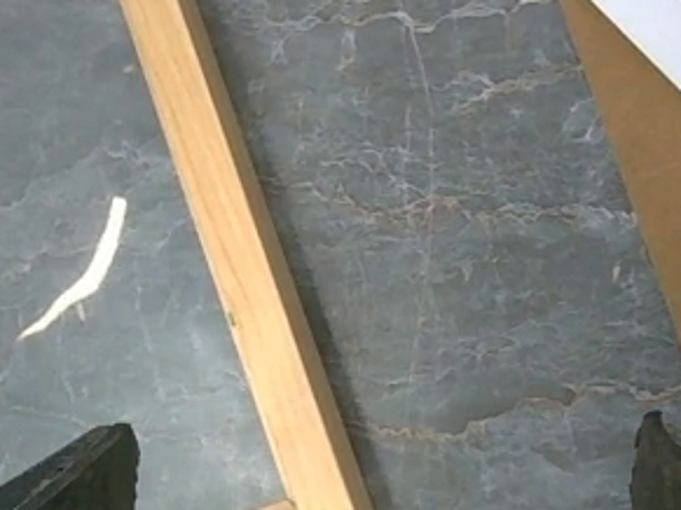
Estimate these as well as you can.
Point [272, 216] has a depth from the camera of 29.3 centimeters.
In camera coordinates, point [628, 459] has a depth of 25.5 centimeters.
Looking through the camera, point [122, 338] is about 30.5 centimeters away.
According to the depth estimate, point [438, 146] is 28.0 centimeters from the camera.
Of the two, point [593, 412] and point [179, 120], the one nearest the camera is point [593, 412].
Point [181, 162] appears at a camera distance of 29.8 centimeters.
